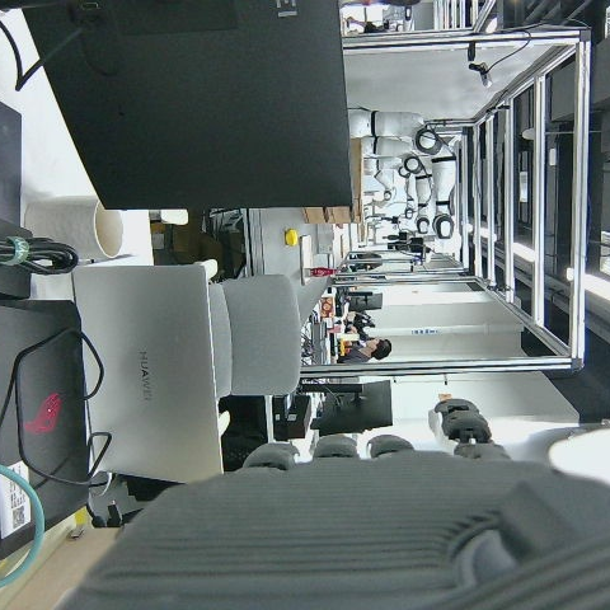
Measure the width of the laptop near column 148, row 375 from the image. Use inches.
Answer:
6.2 inches.
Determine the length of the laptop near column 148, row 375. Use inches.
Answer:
12.2 inches.
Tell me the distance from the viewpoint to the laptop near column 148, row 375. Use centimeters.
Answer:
82.0 centimeters.
